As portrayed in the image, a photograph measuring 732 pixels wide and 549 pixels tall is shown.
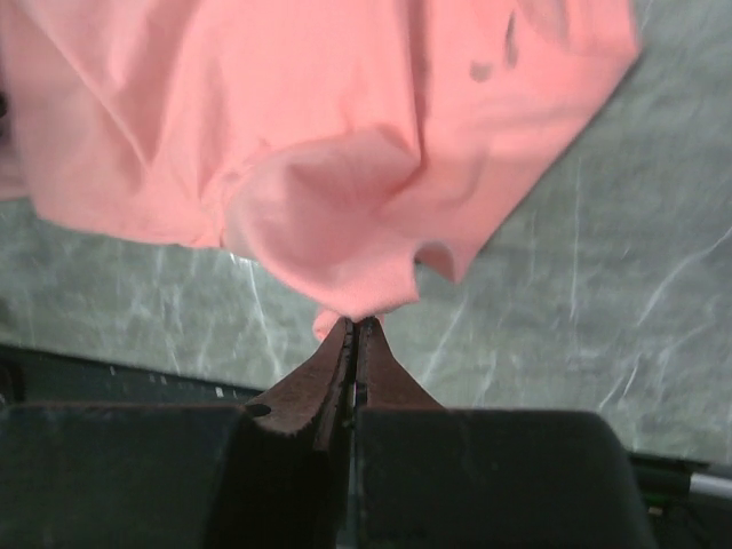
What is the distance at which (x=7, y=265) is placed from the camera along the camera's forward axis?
1.245 feet

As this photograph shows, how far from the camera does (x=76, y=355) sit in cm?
38.2

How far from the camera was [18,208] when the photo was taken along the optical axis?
35.9 cm

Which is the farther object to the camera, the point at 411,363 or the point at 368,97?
the point at 411,363

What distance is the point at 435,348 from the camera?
0.285m

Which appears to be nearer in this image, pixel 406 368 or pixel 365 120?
pixel 365 120

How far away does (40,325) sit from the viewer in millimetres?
386

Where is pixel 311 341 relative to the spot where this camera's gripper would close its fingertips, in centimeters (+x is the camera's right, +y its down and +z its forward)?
(-3.9, 2.9, 16.1)

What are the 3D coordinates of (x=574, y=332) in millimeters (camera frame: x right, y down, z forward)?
(115, 35, 258)

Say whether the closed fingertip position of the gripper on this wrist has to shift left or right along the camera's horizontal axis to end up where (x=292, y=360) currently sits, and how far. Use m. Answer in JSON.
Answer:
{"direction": "left", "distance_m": 0.054}

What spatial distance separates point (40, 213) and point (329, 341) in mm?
330

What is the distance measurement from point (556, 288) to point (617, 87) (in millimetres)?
108

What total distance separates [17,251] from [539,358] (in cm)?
41.6

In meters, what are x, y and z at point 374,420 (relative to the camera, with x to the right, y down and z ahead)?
(0.000, 0.011, 0.033)

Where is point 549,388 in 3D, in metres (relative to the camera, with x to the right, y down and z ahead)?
(0.105, 0.070, 0.270)

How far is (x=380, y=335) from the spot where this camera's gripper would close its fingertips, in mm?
26

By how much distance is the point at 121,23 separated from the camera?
274mm

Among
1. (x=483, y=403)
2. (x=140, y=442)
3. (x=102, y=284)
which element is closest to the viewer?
(x=140, y=442)

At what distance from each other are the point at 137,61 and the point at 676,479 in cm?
41.4

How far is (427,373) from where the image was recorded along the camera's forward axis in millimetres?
291

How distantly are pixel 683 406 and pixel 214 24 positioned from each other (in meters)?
0.353

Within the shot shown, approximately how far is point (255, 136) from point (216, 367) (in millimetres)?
175

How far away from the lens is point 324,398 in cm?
8.1

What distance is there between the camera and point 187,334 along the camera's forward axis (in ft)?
1.120

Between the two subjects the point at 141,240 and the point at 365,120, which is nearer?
the point at 365,120

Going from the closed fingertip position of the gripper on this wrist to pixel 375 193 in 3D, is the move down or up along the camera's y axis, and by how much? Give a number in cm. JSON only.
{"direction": "up", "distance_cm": 6.2}

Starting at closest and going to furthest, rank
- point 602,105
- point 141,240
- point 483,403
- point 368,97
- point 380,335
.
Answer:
point 380,335, point 602,105, point 368,97, point 483,403, point 141,240
